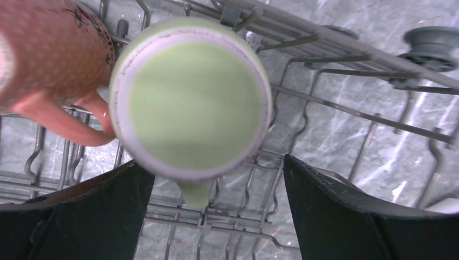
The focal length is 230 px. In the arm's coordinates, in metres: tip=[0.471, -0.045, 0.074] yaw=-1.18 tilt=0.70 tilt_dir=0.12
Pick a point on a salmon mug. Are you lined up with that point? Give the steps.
Salmon mug: at (58, 52)
Spot straight below the gripper: (208, 138)
Error right in the picture ≈ -0.077 m
Error up in the picture ≈ 0.061 m
Picture right, in the arm's axes = (cos(yaw), sin(yaw)) = (cos(-1.18), sin(-1.18)) = (0.381, -0.925)
Picture up, in the arm's axes = (-sin(yaw), cos(yaw)) = (0.925, 0.381)
Move = error right × picture right + error up × picture up = -0.077 × (0.381, -0.925) + 0.061 × (0.925, 0.381) = (0.027, 0.094) m
Target = tip + move = (0.471, -0.045) + (0.027, 0.094) = (0.498, 0.049) m
Distance to move = √(0.027² + 0.094²) = 0.098 m
Lined up (within 0.02 m)? 0.098 ≥ 0.02, so no
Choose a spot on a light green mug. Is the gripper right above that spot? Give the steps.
Light green mug: at (190, 103)
Spot straight below the gripper: (208, 138)
Error right in the picture ≈ -0.021 m
Error up in the picture ≈ 0.041 m
Picture right, in the arm's axes = (cos(yaw), sin(yaw)) = (cos(-1.18), sin(-1.18)) = (0.381, -0.925)
Picture up, in the arm's axes = (-sin(yaw), cos(yaw)) = (0.925, 0.381)
Move = error right × picture right + error up × picture up = -0.021 × (0.381, -0.925) + 0.041 × (0.925, 0.381) = (0.030, 0.035) m
Target = tip + move = (0.471, -0.045) + (0.030, 0.035) = (0.501, -0.010) m
Distance to move = √(0.030² + 0.035²) = 0.046 m
Lined up (within 0.02 m)? 0.046 ≥ 0.02, so no
